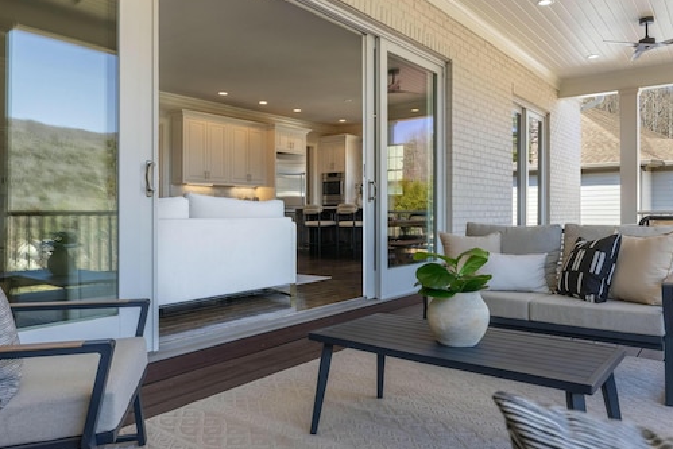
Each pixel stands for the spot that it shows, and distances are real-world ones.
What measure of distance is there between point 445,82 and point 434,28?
634mm

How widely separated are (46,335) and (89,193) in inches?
28.9

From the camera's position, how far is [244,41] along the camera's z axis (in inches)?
238

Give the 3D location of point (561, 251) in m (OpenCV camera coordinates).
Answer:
(1.45, 0.17, 3.19)

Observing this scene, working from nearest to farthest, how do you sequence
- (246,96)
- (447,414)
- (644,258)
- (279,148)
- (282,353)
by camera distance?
(447,414)
(644,258)
(282,353)
(246,96)
(279,148)

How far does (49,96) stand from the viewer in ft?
8.42

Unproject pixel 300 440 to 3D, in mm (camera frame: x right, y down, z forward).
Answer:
(-137, 823, 1957)

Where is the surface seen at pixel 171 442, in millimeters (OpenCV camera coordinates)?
(-616, 819, 1942)

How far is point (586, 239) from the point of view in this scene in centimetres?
300

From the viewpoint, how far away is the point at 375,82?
4.63m

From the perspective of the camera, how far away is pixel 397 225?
16.6 feet

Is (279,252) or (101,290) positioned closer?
(101,290)

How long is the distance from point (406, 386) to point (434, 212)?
3295 millimetres

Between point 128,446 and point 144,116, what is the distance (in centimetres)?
174

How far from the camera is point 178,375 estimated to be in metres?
2.72

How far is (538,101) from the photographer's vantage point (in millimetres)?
7919

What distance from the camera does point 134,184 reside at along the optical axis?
2.80 m

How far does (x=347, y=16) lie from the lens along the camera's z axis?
4.20 metres

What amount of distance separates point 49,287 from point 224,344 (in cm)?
107

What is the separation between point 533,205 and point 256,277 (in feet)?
18.1

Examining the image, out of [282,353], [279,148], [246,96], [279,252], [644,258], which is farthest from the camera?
[279,148]

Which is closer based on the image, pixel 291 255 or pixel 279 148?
pixel 291 255

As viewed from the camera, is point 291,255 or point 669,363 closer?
point 669,363
